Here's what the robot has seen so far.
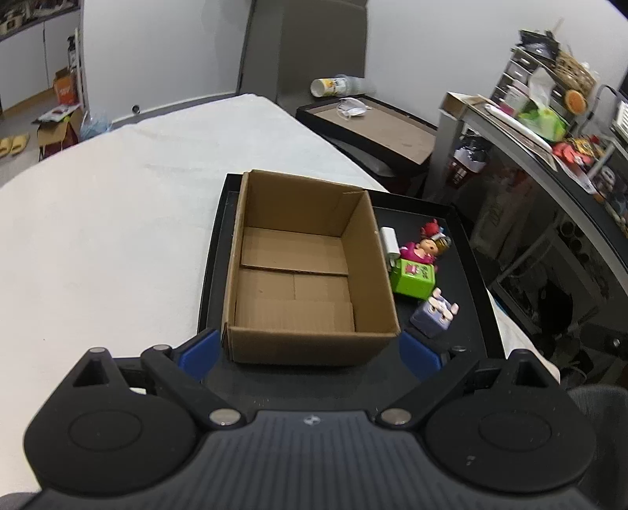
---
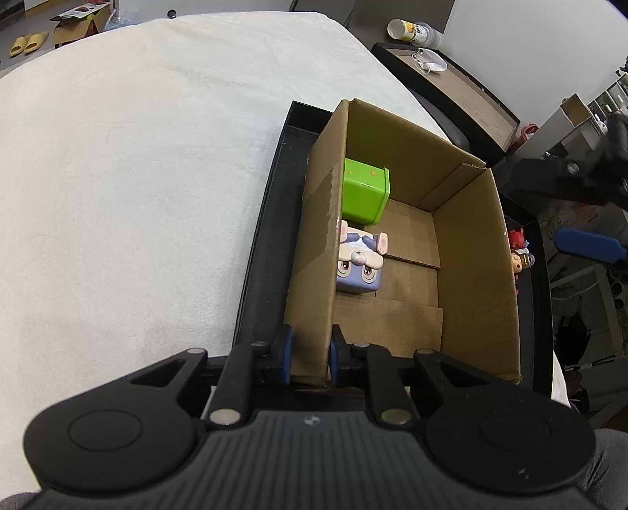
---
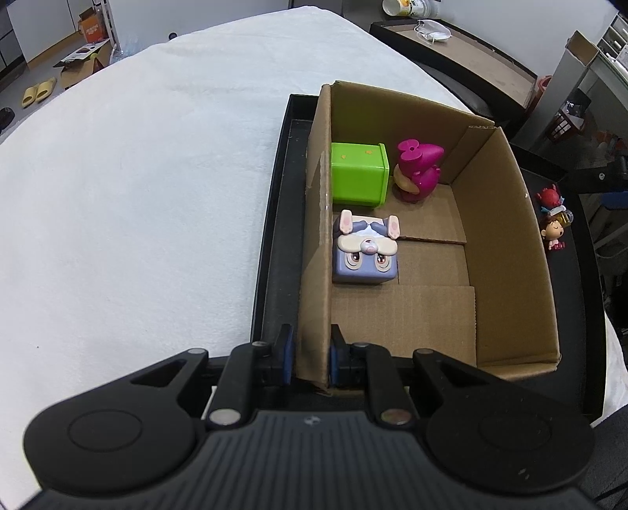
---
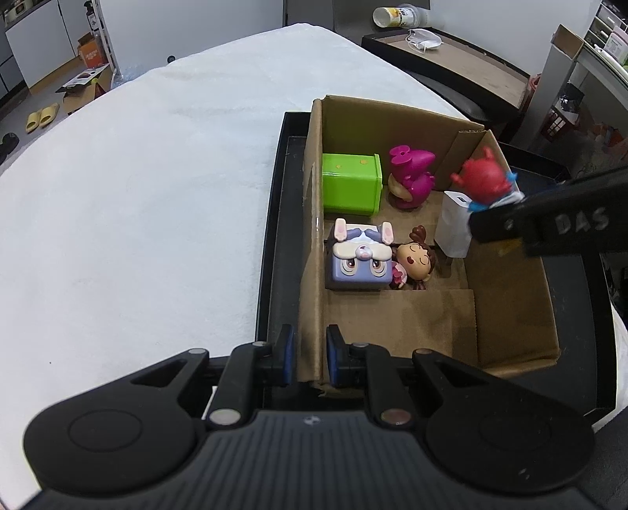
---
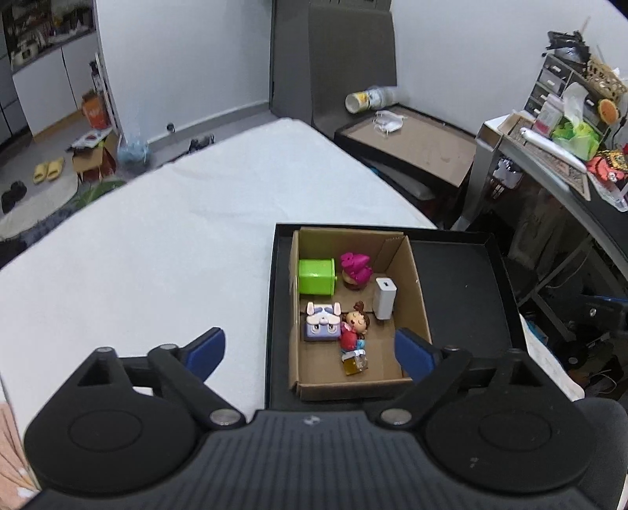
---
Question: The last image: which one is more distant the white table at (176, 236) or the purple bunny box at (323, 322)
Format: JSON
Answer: {"estimate": "white table"}

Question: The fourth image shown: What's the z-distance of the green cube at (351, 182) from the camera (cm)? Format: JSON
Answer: {"estimate_cm": 21.0}

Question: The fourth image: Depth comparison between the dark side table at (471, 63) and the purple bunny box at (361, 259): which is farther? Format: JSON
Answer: {"estimate": "dark side table"}

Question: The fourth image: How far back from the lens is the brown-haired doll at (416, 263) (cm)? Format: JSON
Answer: {"estimate_cm": 20.9}

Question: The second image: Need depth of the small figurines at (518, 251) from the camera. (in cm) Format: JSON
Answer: {"estimate_cm": 32.1}

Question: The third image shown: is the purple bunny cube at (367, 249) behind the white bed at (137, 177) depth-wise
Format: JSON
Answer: {"estimate": false}

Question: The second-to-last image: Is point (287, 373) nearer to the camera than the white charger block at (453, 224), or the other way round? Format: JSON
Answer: {"estimate": "point (287, 373)"}

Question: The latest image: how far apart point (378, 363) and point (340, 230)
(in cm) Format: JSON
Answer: {"estimate_cm": 17.8}

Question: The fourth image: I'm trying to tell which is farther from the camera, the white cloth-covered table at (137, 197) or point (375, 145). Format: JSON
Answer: {"estimate": "white cloth-covered table at (137, 197)"}

